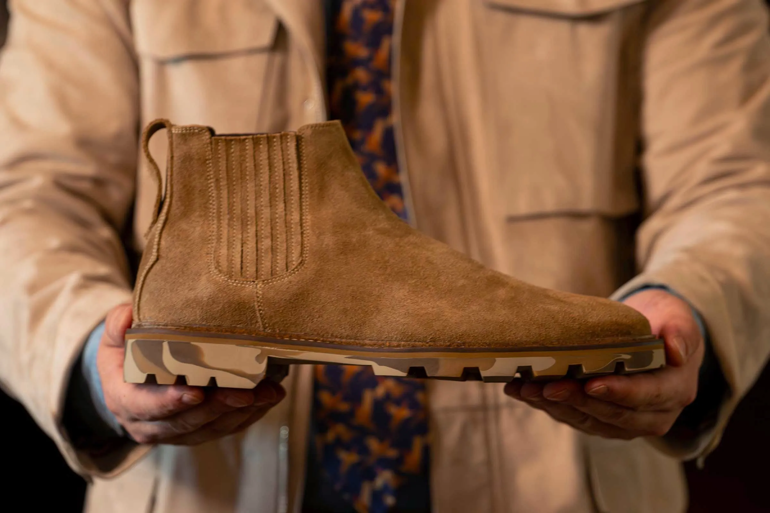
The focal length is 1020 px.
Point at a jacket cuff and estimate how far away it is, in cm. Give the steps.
Location: (721, 356)
Edge pixels: (687, 265), (707, 454)
Size in the image = √((707 - 687)² + (454 - 265)²) = 190 px
True size ≈ 12.1 cm
Depth = focal length × true size / size in the image = 1020 × 12.1 / 190 = 65.0 cm
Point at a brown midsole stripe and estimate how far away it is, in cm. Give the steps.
Location: (395, 351)
Edge pixels: (125, 336), (657, 348)
Size in the image = √((657 - 125)² + (348 - 336)²) = 532 px
True size ≈ 29.8 cm
Depth = focal length × true size / size in the image = 1020 × 29.8 / 532 = 57.1 cm
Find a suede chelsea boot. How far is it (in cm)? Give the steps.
Location: (337, 278)
Edge pixels: (148, 231), (664, 358)
Size in the image = √((664 - 148)² + (358 - 231)²) = 531 px
True size ≈ 30.6 cm
Depth = focal length × true size / size in the image = 1020 × 30.6 / 531 = 58.8 cm
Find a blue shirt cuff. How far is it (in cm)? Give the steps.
Location: (89, 400)
Edge pixels: (91, 331), (91, 444)
Size in the image = 444 - 331 = 113 px
True size ≈ 7.2 cm
Depth = focal length × true size / size in the image = 1020 × 7.2 / 113 = 65.0 cm
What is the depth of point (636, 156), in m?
0.80
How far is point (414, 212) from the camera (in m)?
0.71
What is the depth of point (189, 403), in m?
0.56
